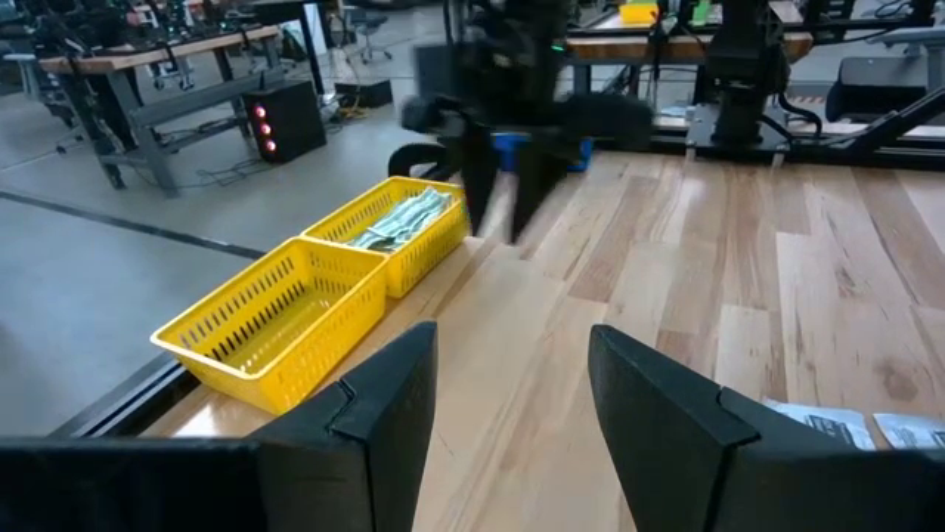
vertical distance from gripper axis to the white packet at (837, 421) (end-effector frame), in centimeters? Leave out the unit. Positive means up.
-13.4
Would the yellow bin at (270, 331) remain out ahead of the end effector after it moves 20 centimetres forward?
yes
To center the gripper on the white packet at (837, 421), go left or right?
right
Does the end effector have to travel left to line up with the yellow bin at (270, 331)?
yes
